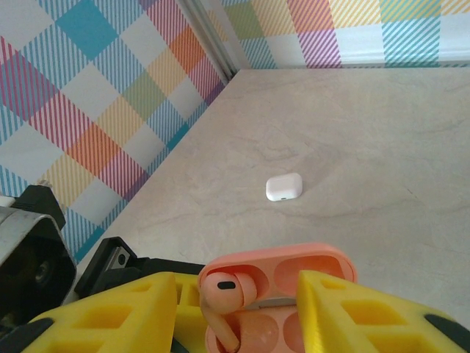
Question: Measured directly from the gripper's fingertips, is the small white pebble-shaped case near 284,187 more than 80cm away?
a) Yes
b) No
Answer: b) No

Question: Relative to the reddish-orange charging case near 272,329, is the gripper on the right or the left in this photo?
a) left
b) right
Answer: a) left

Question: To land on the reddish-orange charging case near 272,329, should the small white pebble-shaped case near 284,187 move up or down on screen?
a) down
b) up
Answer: a) down

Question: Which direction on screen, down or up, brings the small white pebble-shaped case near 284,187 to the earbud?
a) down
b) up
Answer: a) down

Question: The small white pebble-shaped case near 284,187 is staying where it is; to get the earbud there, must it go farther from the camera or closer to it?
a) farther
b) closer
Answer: a) farther

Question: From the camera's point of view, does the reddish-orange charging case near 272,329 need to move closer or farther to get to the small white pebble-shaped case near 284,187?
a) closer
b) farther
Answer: b) farther

